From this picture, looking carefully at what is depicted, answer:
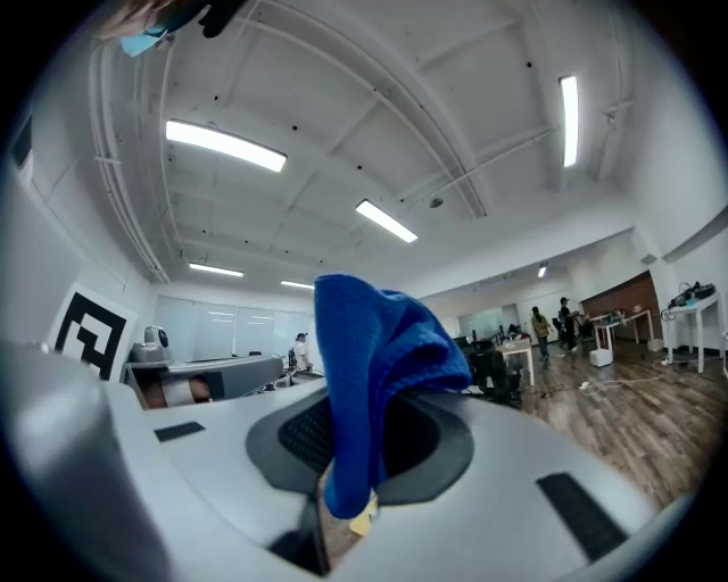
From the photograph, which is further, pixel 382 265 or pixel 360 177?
pixel 382 265

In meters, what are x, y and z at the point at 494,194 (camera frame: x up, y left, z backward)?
(1.871, -2.417, -2.559)

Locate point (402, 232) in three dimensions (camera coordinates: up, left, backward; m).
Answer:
(0.949, -0.547, -2.567)

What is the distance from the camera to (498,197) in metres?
2.584

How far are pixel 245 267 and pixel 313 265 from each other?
2.176 meters

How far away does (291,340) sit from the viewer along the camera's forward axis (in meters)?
5.067

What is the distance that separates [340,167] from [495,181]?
2641 mm

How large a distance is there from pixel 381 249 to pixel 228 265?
450.6cm

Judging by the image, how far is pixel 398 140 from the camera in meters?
1.858

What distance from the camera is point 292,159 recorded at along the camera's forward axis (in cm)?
203.7

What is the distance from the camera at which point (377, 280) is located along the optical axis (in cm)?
495.0

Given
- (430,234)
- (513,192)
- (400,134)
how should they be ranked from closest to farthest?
1. (400,134)
2. (513,192)
3. (430,234)

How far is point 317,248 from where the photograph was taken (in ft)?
14.550

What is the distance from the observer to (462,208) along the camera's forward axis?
3062 millimetres

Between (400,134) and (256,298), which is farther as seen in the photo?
(256,298)

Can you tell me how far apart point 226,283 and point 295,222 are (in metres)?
3.032

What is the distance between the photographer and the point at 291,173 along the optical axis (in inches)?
89.48

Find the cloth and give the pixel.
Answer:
(371,364)
